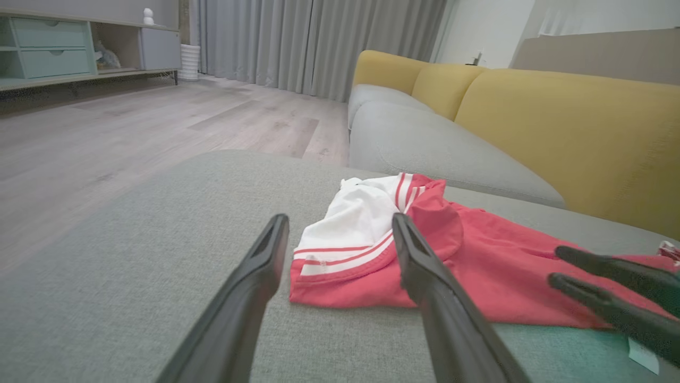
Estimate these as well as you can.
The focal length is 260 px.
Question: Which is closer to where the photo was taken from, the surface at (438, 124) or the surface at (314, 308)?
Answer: the surface at (314, 308)

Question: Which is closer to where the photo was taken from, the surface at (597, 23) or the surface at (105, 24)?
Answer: the surface at (597, 23)

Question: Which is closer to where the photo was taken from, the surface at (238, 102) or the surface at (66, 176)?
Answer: the surface at (66, 176)

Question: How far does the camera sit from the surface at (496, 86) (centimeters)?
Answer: around 124cm

